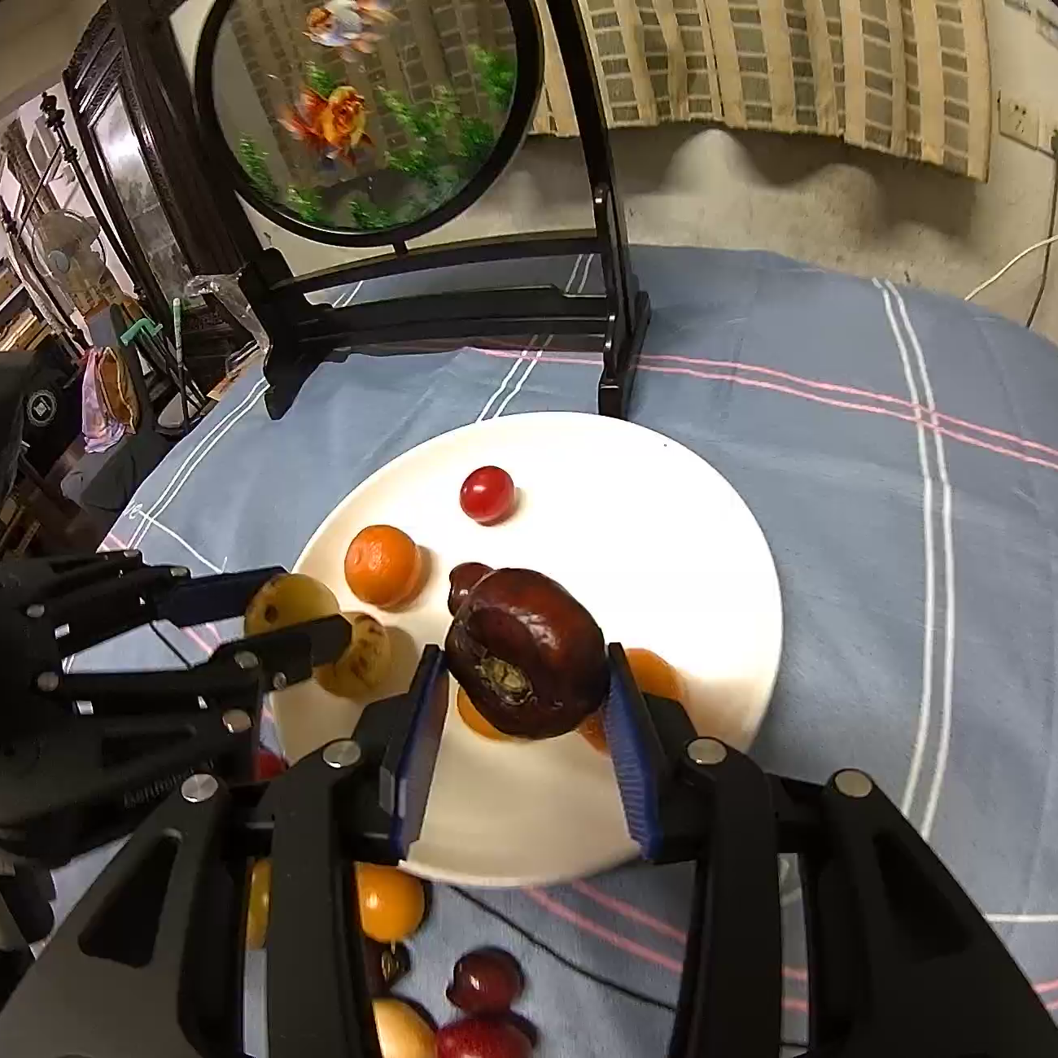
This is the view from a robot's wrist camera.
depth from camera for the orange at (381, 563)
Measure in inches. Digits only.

9.9

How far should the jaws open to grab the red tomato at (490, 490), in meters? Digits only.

0.031

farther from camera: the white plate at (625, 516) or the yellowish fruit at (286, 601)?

white plate

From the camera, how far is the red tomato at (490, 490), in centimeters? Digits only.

27.7

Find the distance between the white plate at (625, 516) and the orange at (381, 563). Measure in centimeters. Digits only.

13.2

